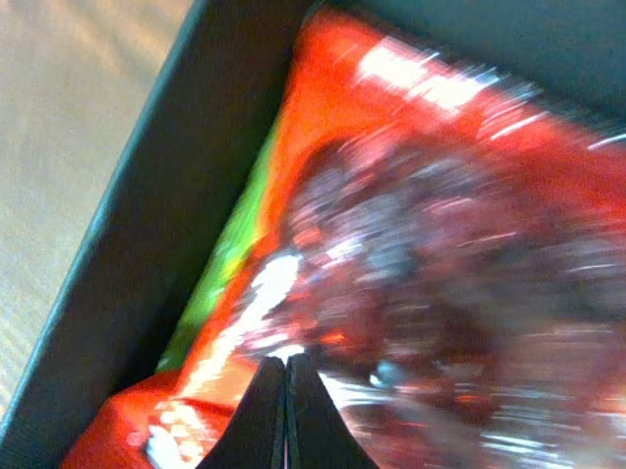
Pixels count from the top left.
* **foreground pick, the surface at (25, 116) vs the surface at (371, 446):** The surface at (371, 446)
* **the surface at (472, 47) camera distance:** 14.0 cm
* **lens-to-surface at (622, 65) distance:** 13.0 cm
